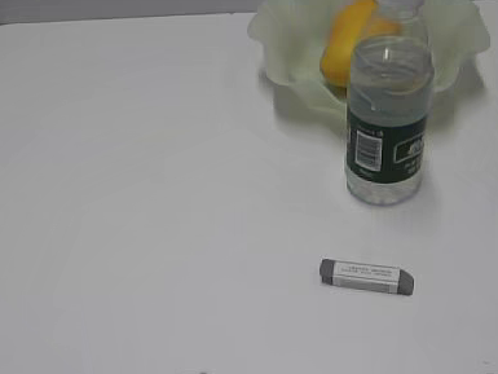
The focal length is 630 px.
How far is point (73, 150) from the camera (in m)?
0.54
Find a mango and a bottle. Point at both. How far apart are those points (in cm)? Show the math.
Mango: at (351, 21), depth ≈ 57.0 cm
Bottle: at (391, 66), depth ≈ 41.0 cm
Offset across the image ≈ 8.9 cm
Depth offset = 57.0 - 41.0 = 16.0 cm
Straight-line distance = √(offset across the image² + depth offset²) = √(8.9² + 16.0²) = 18.3 cm
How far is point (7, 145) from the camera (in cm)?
54.1
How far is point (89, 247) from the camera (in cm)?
46.4
